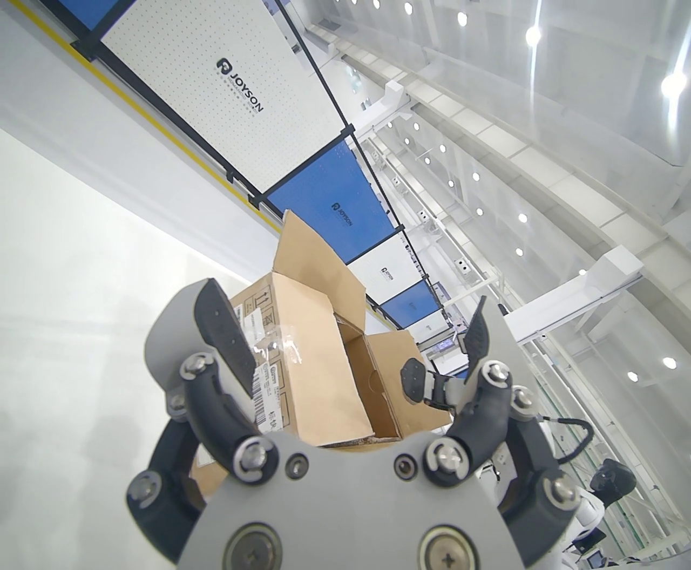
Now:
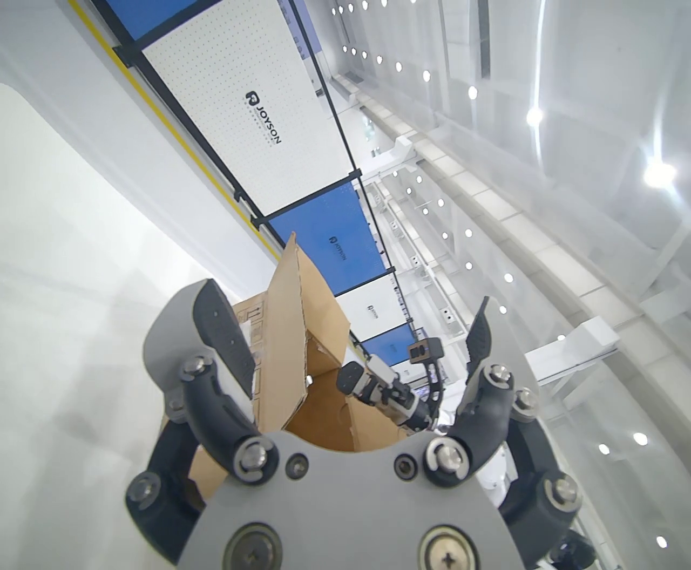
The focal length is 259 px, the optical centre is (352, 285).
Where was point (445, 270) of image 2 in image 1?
[455, 220]
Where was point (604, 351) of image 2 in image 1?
[628, 280]
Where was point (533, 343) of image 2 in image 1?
[554, 281]
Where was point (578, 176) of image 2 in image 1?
[587, 97]
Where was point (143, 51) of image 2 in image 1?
[102, 39]
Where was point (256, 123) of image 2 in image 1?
[233, 94]
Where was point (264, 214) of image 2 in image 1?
[261, 191]
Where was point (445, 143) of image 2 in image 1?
[439, 81]
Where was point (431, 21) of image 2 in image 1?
out of view
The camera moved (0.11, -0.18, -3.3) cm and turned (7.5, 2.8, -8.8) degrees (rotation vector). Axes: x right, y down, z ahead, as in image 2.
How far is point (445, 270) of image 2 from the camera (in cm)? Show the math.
In image 1: (455, 220)
Lens distortion: small
With the camera's turn undone = (455, 220) rotated by (-7.5, -2.8, 8.8) degrees = (445, 271)
Disparity in y = 271 - 270 = 1 px, too small to triangulate
Estimated depth ≈ 955.6 cm
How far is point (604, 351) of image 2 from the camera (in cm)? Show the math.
In image 1: (628, 280)
Lens distortion: too large to triangulate
Estimated depth ≈ 574.4 cm
